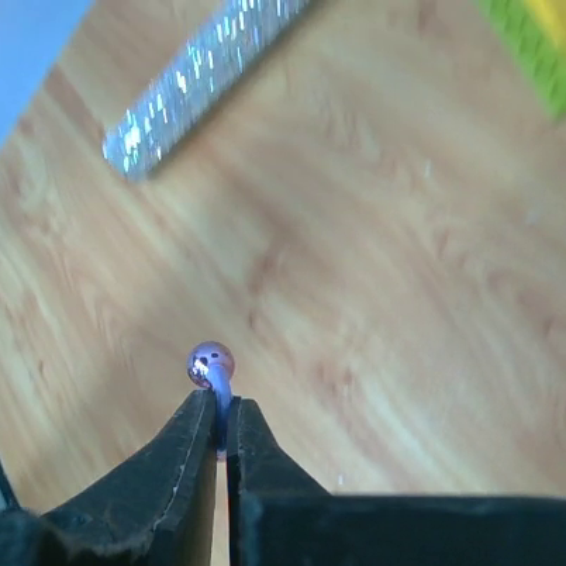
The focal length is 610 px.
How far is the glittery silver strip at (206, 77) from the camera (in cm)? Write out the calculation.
Real span ≈ 4.0 cm
Edge pixels: (179, 52), (223, 93)
Apparent span = √((223 − 179)² + (93 − 52)²) = 60 px
Depth = focal length × real span ÷ apparent span = 610 × 4.0 ÷ 60 = 40.7 cm
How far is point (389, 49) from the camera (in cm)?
36.6
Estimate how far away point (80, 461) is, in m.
0.46
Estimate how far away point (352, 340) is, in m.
0.35
